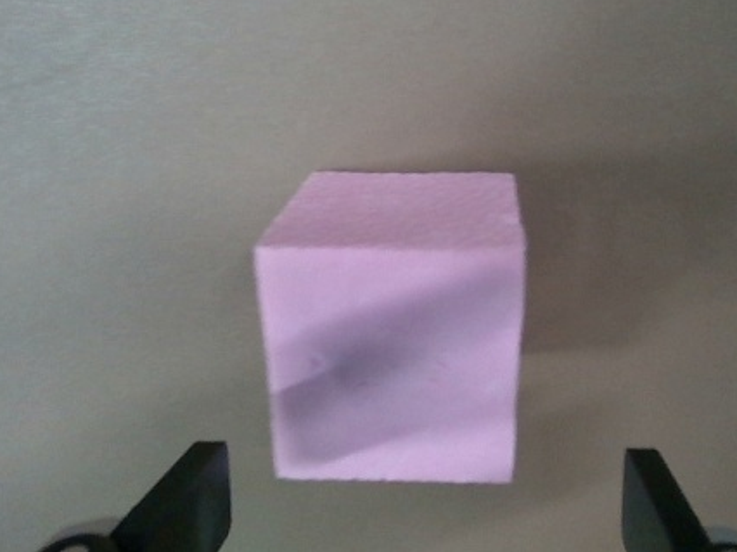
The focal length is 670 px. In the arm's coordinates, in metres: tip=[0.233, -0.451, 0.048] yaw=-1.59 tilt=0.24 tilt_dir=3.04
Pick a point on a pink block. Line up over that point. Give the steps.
Pink block: pixel (397, 326)
Where the gripper would land: (427, 482)
Error right in the picture: about -0.005 m
Error up in the picture: about 0.044 m
Picture right, in the arm's axes = (cos(yaw), sin(yaw)) = (cos(-1.59), sin(-1.59)) = (-0.019, -1.000)
Picture up, in the arm's axes = (-sin(yaw), cos(yaw)) = (1.000, -0.019)
Move = error right * picture right + error up * picture up = -0.005 * (-0.019, -1.000) + 0.044 * (1.000, -0.019) = (0.044, 0.004) m
New position = tip + move = (0.233, -0.451) + (0.044, 0.004) = (0.277, -0.447) m
Length of the move = sqrt(0.044^2 + 0.004^2) = 0.044 m
Lined up already (within 0.02 m)? 0.044 >= 0.02, so no
